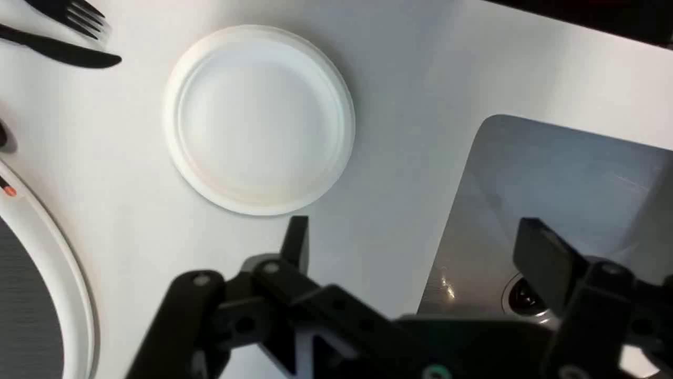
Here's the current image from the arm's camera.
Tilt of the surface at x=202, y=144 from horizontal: 9 degrees
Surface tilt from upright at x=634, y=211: 85 degrees
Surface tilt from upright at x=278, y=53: 63 degrees
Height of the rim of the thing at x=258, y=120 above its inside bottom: 1.1 cm
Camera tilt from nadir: 19 degrees
